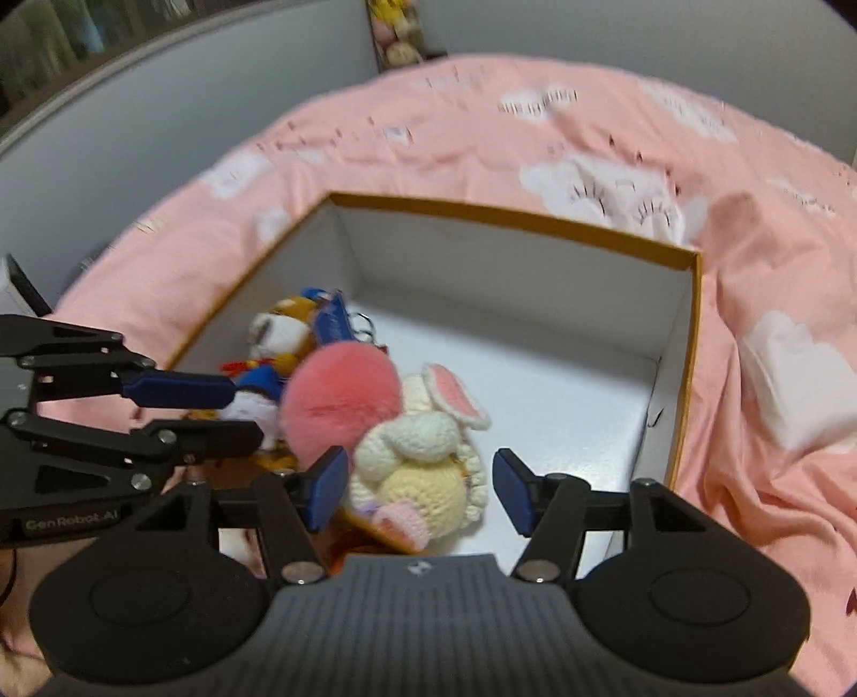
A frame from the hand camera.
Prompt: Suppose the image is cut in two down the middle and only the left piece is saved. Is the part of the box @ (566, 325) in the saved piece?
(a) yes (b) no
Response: b

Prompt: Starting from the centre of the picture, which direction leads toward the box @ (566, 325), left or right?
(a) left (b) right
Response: b

